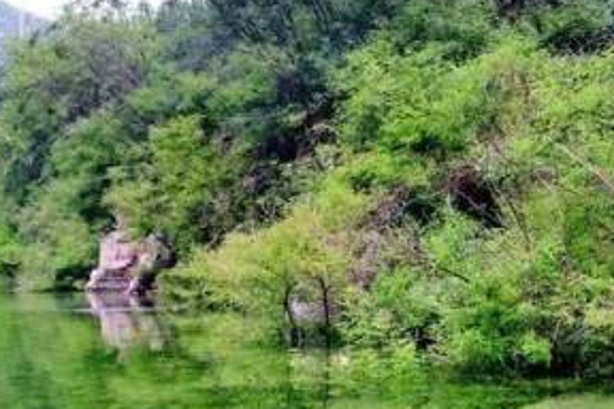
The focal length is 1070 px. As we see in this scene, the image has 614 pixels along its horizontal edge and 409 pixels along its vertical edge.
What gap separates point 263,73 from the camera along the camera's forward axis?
1048 inches

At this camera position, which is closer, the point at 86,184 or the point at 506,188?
the point at 506,188

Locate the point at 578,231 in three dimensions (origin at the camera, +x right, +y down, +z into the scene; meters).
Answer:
(3.05, 0.29, 11.78)

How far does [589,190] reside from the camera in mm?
11615

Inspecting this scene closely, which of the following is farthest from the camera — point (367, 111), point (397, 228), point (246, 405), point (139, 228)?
point (139, 228)

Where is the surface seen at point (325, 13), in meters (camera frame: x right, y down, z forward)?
(0.47, -4.65, 26.48)

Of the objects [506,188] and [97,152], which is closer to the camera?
[506,188]

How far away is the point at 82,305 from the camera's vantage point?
30421mm

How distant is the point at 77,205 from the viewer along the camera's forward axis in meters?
37.1

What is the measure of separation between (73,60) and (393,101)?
914 inches

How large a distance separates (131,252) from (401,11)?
13.4 meters

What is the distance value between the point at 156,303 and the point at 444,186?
15.0 metres

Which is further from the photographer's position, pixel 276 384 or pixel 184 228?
pixel 184 228

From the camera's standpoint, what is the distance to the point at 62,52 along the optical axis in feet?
134

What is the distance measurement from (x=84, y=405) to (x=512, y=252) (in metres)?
5.40

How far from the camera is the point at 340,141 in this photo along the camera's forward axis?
2122 centimetres

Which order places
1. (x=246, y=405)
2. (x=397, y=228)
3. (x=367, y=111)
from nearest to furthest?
(x=246, y=405) → (x=397, y=228) → (x=367, y=111)

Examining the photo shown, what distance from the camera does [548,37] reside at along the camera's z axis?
73.9 ft

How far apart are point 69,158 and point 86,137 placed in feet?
4.40

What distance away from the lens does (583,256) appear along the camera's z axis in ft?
38.1

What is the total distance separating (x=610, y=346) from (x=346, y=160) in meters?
8.42

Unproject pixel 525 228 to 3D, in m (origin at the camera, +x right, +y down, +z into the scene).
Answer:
(2.57, 0.28, 12.41)

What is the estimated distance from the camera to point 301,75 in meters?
25.8
